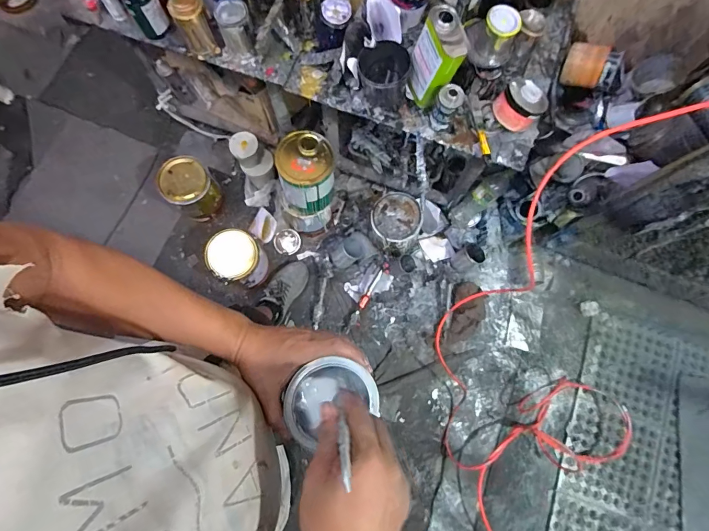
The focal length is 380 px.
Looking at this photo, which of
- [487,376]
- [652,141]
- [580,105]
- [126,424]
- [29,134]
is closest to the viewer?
[126,424]

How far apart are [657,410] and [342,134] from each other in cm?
142.9

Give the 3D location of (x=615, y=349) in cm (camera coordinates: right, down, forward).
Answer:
(88.2, 28.5, 129.8)

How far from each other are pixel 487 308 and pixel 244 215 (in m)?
0.947

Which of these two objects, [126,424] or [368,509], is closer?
[126,424]

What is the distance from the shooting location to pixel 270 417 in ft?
1.428

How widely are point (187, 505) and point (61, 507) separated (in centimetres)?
8.3

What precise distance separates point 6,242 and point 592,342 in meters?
1.492

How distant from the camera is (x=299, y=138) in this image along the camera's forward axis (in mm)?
1079

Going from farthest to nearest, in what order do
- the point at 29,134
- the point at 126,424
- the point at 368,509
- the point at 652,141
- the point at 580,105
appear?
the point at 29,134, the point at 580,105, the point at 652,141, the point at 368,509, the point at 126,424

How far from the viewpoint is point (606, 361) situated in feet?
4.235

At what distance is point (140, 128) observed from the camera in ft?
4.931

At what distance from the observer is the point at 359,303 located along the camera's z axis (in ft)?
4.239

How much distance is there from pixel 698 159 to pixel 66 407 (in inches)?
41.37

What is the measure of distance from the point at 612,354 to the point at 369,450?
131.0cm

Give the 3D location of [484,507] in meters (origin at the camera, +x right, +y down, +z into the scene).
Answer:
(0.407, 0.759, 1.204)

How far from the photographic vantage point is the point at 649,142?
994 mm

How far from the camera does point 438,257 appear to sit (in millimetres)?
1379

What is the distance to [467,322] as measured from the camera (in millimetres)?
1287

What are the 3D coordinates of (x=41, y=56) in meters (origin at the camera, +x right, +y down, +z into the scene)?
(-1.300, -0.870, 1.597)

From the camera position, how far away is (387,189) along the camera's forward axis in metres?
1.377

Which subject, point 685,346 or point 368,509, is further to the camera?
point 685,346

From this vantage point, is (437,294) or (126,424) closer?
(126,424)
